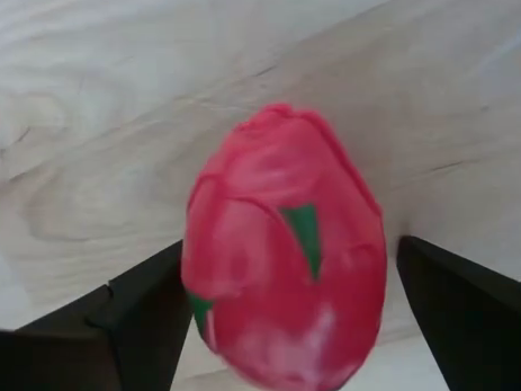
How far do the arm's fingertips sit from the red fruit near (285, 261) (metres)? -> 0.044 metres in a straight line.
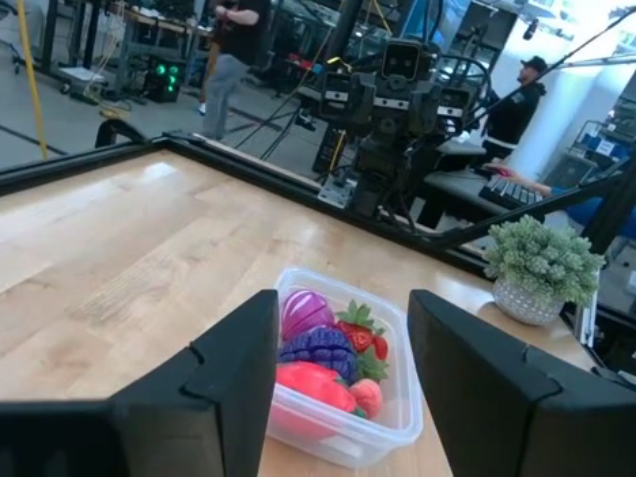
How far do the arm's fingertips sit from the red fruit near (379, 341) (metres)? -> 0.269 metres in a straight line.
